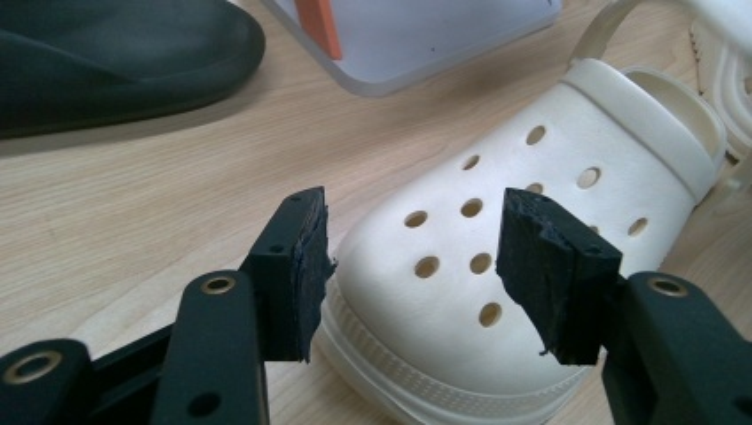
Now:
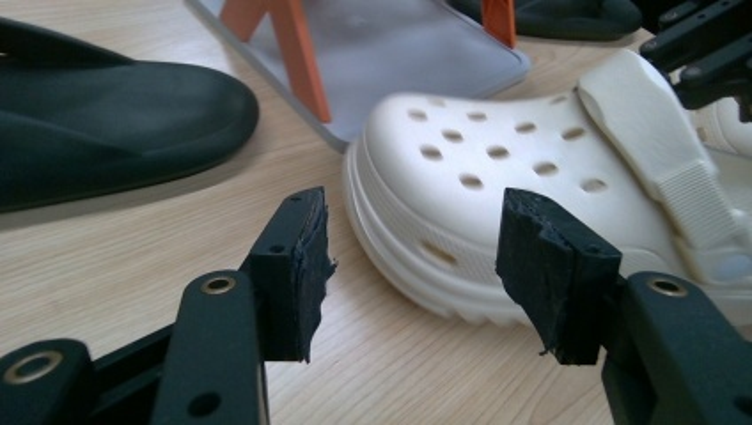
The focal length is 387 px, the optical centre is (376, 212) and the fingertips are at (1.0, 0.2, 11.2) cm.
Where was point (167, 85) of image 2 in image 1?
[168, 12]
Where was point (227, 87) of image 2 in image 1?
[231, 17]
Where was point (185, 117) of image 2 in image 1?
[185, 45]
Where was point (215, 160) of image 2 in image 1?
[217, 93]
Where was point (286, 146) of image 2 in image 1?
[293, 83]
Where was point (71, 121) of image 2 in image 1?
[67, 43]
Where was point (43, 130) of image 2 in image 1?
[37, 50]
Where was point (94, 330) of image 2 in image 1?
[91, 260]
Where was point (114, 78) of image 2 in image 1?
[114, 3]
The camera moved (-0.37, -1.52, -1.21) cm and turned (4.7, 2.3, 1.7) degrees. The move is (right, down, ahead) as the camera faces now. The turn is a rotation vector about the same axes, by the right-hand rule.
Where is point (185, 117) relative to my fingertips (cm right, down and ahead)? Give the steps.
In image 1: (185, 45)
Lens distortion: small
Corrected for the turn = (185, 45) rotated by (-4.7, -2.3, -1.7) degrees = (167, 84)
Parallax in y = 84 - 117 = -33 px
Pixels from centre = 84 - 212 = -128 px
Depth = (focal length * move down - pixels from centre * move ahead) / parallax = (387 * (-1.52) - (-128) * (-1.21)) / (-33) = (-588.24 - 154.88) / (-33) = -743.12 / (-33) = 22.5 cm
Right of the camera = (x - centre x) * depth / focal length = (185 - 376) * 22.5 / 387 = -11.1 cm
Down from the camera = (y - centre y) * depth / focal length = (117 - 212) * 22.5 / 387 = -5.5 cm
Offset = (right, down, depth) - fingertips = (-11.1, -5.5, 22.5) - (1.0, 0.2, 11.2) = (-12.1, -5.7, 11.3) cm
Between the fingers? no
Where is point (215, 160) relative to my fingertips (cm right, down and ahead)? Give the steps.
In image 1: (217, 93)
Lens distortion: small
Corrected for the turn = (217, 93) rotated by (-4.7, -2.3, -1.7) degrees = (199, 130)
Parallax in y = 130 - 160 = -30 px
Pixels from centre = 130 - 212 = -82 px
Depth = (focal length * move down - pixels from centre * move ahead) / parallax = (387 * (-1.52) - (-82) * (-1.21)) / (-30) = (-588.24 - 99.22) / (-30) = -687.46 / (-30) = 22.9 cm
Right of the camera = (x - centre x) * depth / focal length = (215 - 376) * 22.9 / 387 = -9.5 cm
Down from the camera = (y - centre y) * depth / focal length = (160 - 212) * 22.9 / 387 = -3.1 cm
Offset = (right, down, depth) - fingertips = (-9.5, -3.1, 22.9) - (1.0, 0.2, 11.2) = (-10.5, -3.3, 11.7) cm
Between the fingers? no
